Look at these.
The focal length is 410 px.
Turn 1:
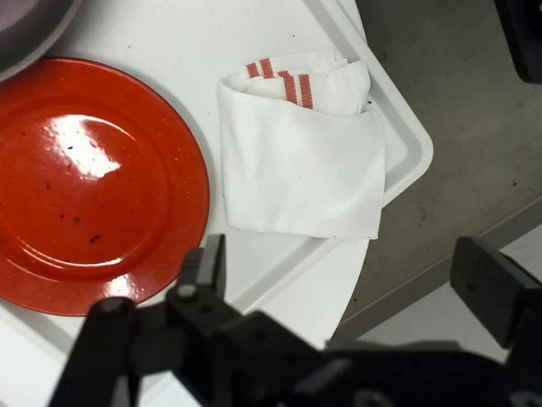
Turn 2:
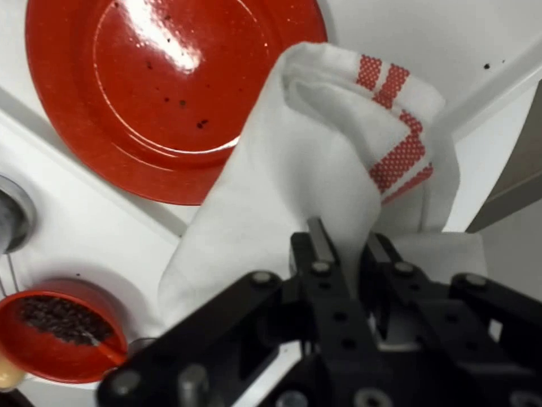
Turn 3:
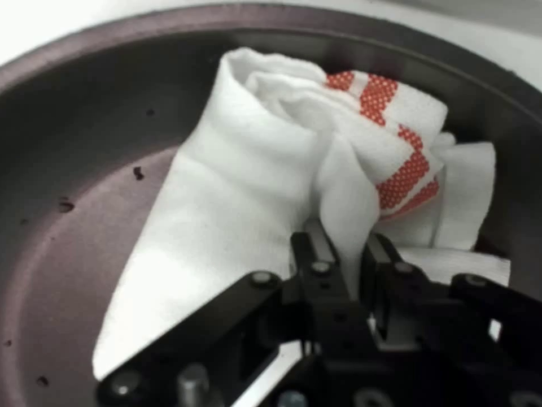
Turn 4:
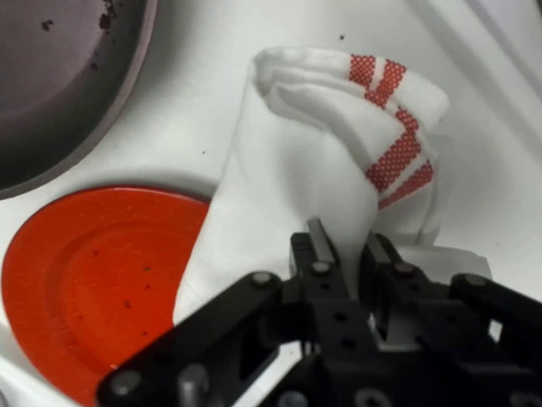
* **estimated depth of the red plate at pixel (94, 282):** 34 centimeters
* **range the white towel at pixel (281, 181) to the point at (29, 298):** 30 centimeters
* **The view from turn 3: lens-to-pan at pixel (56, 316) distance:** 20 centimeters
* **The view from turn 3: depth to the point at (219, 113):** 16 centimeters
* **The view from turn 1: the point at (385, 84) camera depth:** 41 centimeters
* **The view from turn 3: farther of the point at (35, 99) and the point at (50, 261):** The point at (50, 261)
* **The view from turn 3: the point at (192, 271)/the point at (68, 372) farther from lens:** The point at (68, 372)
